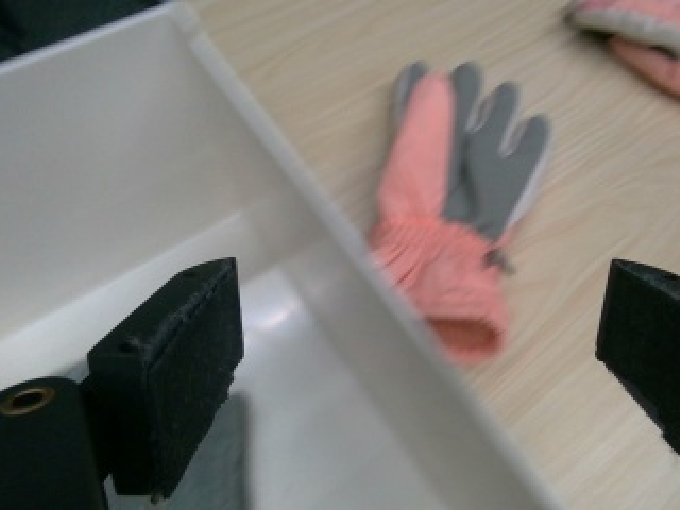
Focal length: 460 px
Please report the distance between the lens and the pink-and-grey glove at (x=455, y=200).
Answer: 27.4 centimeters.
I need to know which is nearer the camera, the white box at (x=90, y=192) or the spot at pixel (x=41, y=35).
Answer: The white box at (x=90, y=192).
The spot at pixel (x=137, y=200) and the spot at pixel (x=96, y=134): which is further from the camera?
Answer: The spot at pixel (x=137, y=200).
Between the pink-and-grey glove at (x=455, y=200) and the spot at pixel (x=406, y=81), how far is it?
Answer: 10.6 centimeters.
64 centimeters: is the spot at pixel (x=387, y=247) farther than that from the camera?
Answer: Nope.
I'd like the distance from the camera to the spot at pixel (x=343, y=462).
Answer: 24.9 centimeters.
